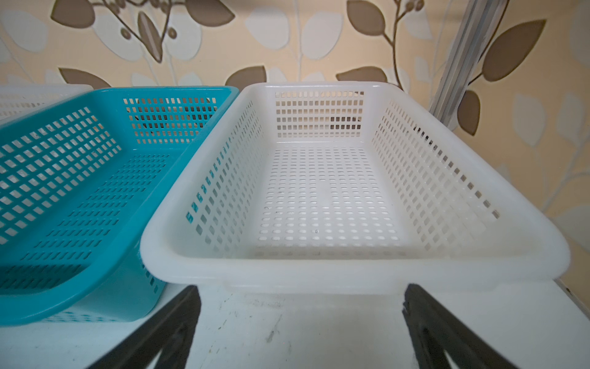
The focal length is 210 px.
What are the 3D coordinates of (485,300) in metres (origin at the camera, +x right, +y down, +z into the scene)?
(0.182, 0.110, 0.202)

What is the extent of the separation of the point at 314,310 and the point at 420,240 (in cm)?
13.7

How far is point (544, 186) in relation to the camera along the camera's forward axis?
253mm

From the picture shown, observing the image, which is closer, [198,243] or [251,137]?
[198,243]

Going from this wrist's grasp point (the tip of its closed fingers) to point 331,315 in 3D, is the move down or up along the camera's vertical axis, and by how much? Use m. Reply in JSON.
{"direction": "down", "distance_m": 0.068}

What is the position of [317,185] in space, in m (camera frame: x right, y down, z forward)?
(0.028, 0.008, 0.327)

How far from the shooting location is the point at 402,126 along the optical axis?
29.4 cm

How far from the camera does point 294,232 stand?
0.259 meters

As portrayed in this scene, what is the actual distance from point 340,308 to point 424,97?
0.475m

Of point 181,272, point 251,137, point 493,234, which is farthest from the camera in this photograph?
point 251,137

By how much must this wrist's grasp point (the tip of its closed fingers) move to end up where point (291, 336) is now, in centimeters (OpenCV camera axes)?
(-0.8, 7.7, 8.6)

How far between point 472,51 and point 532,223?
13.81 inches

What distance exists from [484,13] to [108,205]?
63.4cm

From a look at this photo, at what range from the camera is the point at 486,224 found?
160mm

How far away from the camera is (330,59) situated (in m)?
0.438

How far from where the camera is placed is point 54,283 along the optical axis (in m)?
0.217

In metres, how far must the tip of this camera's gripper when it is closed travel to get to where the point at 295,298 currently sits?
0.124

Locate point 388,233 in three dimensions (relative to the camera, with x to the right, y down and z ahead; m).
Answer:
(0.108, 0.060, 0.253)

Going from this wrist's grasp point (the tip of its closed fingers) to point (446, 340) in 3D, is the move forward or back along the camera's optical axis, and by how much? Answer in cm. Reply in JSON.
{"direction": "back", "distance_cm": 2.4}

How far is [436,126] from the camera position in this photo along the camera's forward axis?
23.1cm

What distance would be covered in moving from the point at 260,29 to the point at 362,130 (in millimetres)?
269

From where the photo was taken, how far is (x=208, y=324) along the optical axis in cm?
18.9

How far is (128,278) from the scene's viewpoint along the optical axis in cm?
14.9

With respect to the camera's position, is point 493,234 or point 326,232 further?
point 326,232

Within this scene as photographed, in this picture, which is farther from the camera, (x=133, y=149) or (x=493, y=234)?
(x=133, y=149)

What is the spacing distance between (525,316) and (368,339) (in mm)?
150

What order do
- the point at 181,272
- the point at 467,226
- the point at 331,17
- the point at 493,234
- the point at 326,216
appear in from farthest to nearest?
the point at 331,17 > the point at 326,216 > the point at 467,226 > the point at 493,234 > the point at 181,272
